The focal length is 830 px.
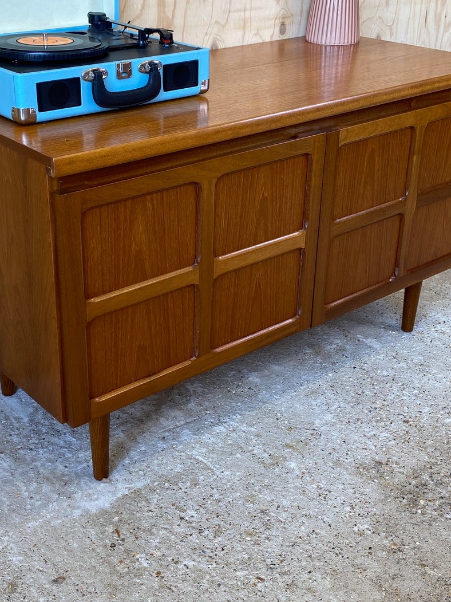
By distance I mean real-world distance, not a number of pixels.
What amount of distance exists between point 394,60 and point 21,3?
97 centimetres

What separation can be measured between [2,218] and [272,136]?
57 centimetres

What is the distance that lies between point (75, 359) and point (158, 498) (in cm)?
40

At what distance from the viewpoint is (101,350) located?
160 centimetres

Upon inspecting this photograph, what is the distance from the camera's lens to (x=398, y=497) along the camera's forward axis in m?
1.81

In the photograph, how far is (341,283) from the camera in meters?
2.08

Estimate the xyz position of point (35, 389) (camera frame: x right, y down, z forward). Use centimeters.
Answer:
(-39, 18, 167)

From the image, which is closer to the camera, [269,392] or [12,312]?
[12,312]

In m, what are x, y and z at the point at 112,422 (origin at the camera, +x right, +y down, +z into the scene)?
(-0.27, 0.29, 2.00)

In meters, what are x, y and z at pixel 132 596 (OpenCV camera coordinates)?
(-0.17, 0.54, 1.53)

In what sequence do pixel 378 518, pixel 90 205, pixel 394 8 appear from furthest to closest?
pixel 394 8 → pixel 378 518 → pixel 90 205

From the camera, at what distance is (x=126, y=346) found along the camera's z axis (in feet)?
5.40

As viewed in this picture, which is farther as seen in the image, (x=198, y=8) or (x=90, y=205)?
(x=198, y=8)

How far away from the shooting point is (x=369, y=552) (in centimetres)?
166

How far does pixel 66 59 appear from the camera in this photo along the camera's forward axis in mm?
1533

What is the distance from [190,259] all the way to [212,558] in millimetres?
588

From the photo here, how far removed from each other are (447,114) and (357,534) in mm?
1063

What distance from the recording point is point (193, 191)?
1.61m

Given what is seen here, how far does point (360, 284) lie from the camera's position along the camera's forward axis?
2.15 m

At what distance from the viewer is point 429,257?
2.33 metres

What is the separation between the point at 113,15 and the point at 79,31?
153 millimetres

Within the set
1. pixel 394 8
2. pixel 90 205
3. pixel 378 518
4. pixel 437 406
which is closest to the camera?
pixel 90 205

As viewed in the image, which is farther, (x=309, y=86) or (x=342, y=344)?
(x=342, y=344)
